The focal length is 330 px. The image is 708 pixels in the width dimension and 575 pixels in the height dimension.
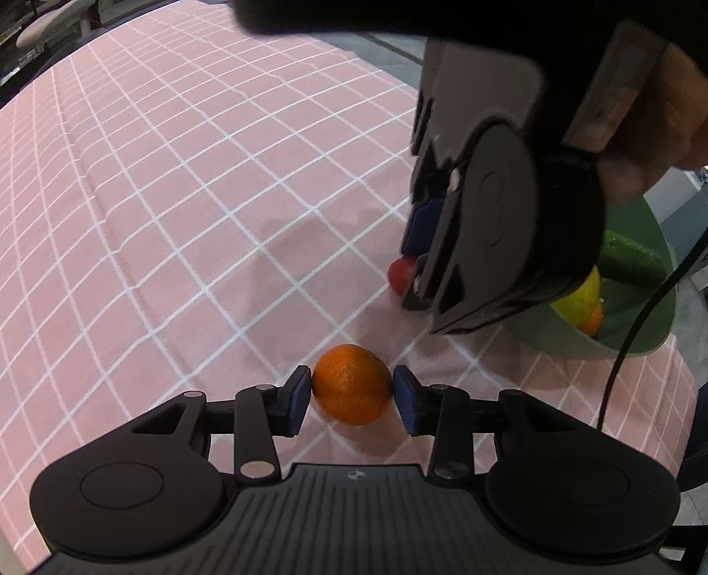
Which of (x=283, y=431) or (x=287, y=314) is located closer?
(x=283, y=431)

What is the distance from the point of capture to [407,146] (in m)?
0.273

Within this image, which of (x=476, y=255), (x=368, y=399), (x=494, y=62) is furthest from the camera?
(x=368, y=399)

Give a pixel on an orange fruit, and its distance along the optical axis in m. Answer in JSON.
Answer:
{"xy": [592, 321], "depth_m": 0.187}

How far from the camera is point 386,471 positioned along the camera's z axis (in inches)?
2.37

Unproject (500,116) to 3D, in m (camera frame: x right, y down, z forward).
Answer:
(0.030, -0.037, 0.057)

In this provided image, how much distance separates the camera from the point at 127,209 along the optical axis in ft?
0.694

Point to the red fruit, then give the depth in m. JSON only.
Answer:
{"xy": [402, 274], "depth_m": 0.194}

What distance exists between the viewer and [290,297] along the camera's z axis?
20.3cm

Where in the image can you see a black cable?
(625, 344)

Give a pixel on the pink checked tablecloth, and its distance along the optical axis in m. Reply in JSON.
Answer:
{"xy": [176, 199], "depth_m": 0.220}

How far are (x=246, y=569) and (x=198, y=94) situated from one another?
14.95 inches

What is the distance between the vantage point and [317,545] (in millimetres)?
40

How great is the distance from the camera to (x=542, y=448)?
0.198 ft

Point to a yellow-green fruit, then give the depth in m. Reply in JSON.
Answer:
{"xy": [579, 298], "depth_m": 0.182}

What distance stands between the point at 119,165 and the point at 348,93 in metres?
0.235

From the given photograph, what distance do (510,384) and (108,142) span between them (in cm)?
41.5

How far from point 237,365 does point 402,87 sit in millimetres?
325

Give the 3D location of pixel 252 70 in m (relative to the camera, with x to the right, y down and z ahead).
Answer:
(-0.117, -0.256, 0.301)

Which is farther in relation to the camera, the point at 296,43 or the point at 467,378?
the point at 296,43

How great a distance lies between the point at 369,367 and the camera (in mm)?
144

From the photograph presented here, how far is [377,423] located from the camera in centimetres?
17.9
